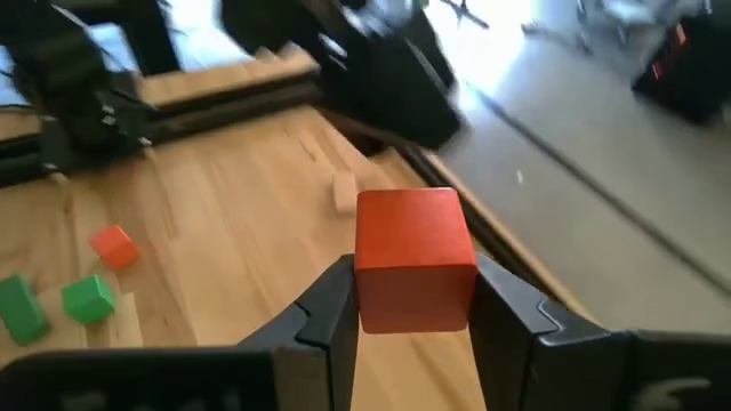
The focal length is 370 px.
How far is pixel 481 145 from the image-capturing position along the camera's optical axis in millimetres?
1990

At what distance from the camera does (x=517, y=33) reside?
2.975m

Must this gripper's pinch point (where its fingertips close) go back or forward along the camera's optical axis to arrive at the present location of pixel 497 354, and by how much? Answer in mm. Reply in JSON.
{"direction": "back", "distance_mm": 33}

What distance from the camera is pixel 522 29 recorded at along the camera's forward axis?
3.031m

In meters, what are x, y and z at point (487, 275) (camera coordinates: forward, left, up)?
(0.088, -0.027, -0.016)

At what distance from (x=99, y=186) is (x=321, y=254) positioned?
0.304m

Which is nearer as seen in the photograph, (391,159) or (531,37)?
(391,159)

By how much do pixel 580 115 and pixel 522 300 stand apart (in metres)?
2.567

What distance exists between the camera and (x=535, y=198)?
175.2cm

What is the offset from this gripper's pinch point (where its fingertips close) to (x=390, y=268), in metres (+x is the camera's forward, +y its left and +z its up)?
(-0.021, 0.007, 0.004)

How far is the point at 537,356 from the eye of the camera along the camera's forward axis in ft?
0.199

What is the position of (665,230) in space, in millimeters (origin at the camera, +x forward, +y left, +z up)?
(1683, -1337, -106)

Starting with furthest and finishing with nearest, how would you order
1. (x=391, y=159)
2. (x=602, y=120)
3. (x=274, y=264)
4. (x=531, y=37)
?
1. (x=531, y=37)
2. (x=602, y=120)
3. (x=391, y=159)
4. (x=274, y=264)

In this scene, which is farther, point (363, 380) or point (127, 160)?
point (127, 160)

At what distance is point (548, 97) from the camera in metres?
2.367

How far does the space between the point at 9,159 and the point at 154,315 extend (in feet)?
1.016

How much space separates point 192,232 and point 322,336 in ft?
1.386

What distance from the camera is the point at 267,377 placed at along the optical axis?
3.9 cm

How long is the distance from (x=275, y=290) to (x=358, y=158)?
23.0 centimetres

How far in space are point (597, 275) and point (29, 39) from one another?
1735 mm

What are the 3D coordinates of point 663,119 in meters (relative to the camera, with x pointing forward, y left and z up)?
(2.290, -1.804, 0.546)

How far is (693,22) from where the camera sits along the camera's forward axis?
207.4 centimetres

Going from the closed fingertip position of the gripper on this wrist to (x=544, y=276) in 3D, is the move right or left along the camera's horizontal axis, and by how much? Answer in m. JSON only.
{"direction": "right", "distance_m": 0.182}

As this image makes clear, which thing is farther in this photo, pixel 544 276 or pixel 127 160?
pixel 127 160

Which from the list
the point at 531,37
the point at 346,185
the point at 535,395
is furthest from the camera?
the point at 531,37

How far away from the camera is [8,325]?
0.337 m

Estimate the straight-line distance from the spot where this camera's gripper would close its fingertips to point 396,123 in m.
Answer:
0.080
